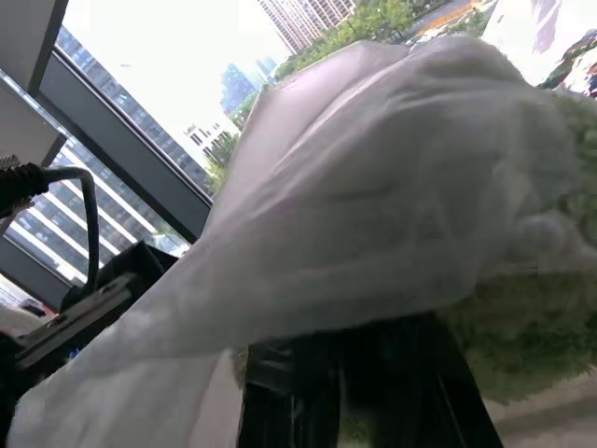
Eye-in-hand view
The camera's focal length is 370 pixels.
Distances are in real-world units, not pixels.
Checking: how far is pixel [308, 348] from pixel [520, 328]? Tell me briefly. 4.9 centimetres or so.
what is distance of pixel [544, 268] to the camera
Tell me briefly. About 7.1 centimetres from the camera.
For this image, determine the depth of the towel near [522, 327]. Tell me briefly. Maybe 7.9 centimetres.
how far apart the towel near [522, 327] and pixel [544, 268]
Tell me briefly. About 1.6 centimetres apart.
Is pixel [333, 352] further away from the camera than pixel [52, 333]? No
